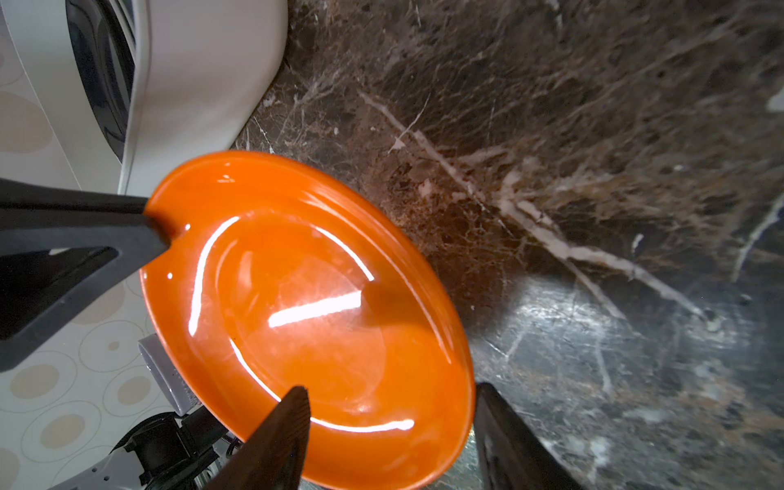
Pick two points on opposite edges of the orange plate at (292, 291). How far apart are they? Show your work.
True span ≈ 13.8 cm
Edge pixels: (164, 180), (450, 465)
Apparent span = √((450 - 164)² + (465 - 180)²) = 404 px
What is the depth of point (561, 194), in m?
0.107
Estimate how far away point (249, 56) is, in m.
0.157
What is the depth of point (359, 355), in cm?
12.1
